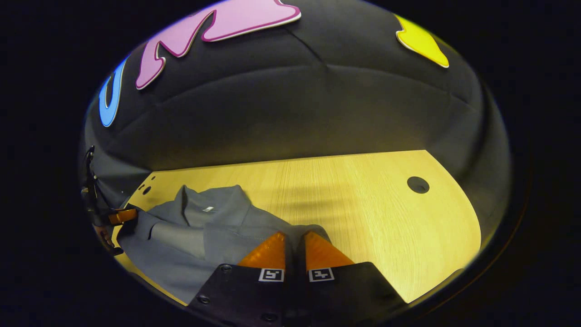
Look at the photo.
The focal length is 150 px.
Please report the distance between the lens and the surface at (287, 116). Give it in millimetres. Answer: Roughly 248 millimetres
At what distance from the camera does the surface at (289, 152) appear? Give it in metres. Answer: Roughly 0.333 metres
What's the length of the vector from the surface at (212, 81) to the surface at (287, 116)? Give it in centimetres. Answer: Roughly 15.4 centimetres
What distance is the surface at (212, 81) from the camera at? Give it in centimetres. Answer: Roughly 17.4 centimetres
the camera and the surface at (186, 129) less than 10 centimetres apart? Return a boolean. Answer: False
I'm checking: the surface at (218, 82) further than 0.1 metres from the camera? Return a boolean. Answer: True
